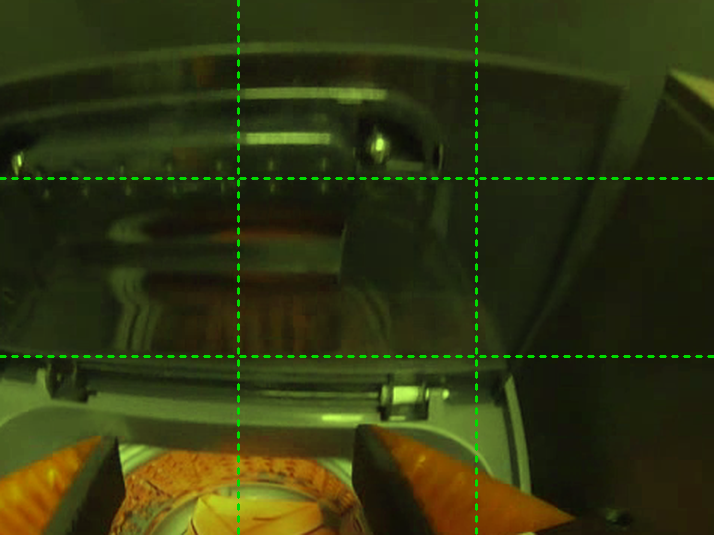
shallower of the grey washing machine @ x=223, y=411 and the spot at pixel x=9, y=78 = spot at pixel x=9, y=78
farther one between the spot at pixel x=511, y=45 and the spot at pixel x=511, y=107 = spot at pixel x=511, y=45
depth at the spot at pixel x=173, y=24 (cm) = 46.1
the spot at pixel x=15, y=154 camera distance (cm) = 17.1
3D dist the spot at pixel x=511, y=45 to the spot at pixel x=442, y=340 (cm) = 41.9
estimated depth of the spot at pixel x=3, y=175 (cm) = 17.8
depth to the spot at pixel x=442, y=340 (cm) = 28.0
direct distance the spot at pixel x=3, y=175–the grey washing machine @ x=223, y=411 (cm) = 21.0
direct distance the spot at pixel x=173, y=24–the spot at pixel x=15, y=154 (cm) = 39.1
